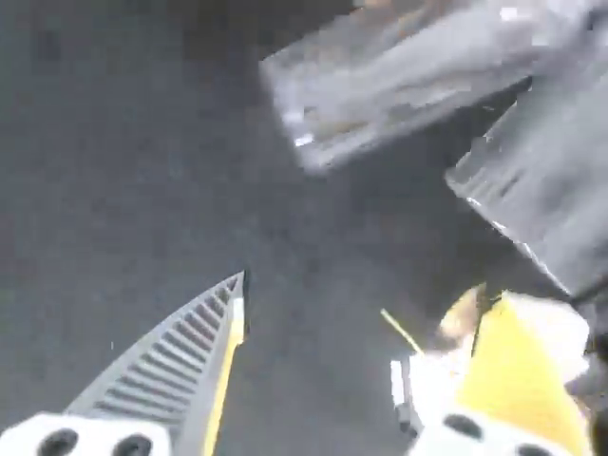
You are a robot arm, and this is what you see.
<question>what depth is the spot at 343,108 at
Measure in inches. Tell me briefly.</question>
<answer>The spot at 343,108 lies at roughly 5.6 in from the camera.</answer>
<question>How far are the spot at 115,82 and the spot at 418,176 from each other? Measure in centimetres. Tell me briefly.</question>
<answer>The distance separating the spot at 115,82 and the spot at 418,176 is roughly 12.7 cm.</answer>
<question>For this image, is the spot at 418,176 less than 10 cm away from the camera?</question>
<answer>No.</answer>
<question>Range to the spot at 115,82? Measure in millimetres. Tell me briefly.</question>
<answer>The z-distance from the camera to the spot at 115,82 is 156 mm.</answer>
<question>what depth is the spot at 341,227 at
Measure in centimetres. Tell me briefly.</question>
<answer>The camera sees the spot at 341,227 at a depth of 19.9 cm.</answer>
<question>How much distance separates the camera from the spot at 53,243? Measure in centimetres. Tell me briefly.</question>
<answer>The depth of the spot at 53,243 is 18.6 cm.</answer>
